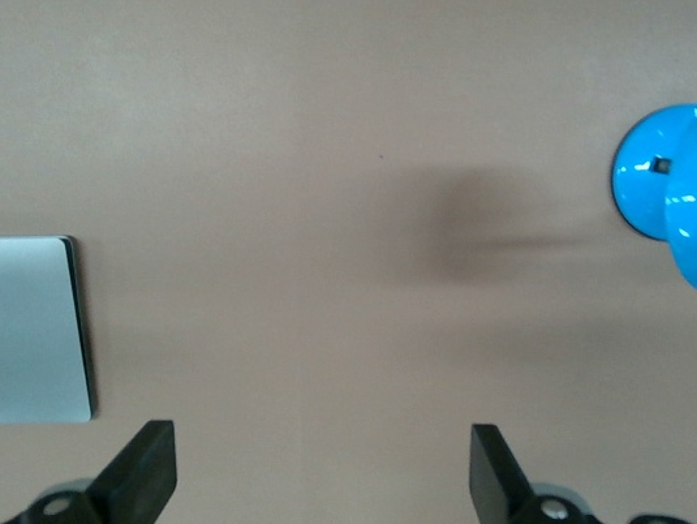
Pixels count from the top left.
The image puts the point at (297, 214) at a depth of 52.9 cm.
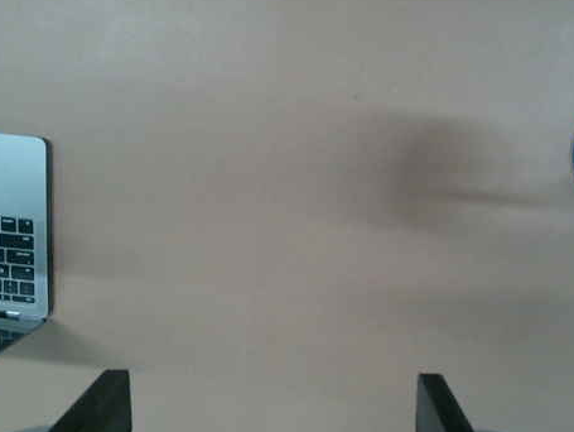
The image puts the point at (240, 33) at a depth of 50.1 cm.
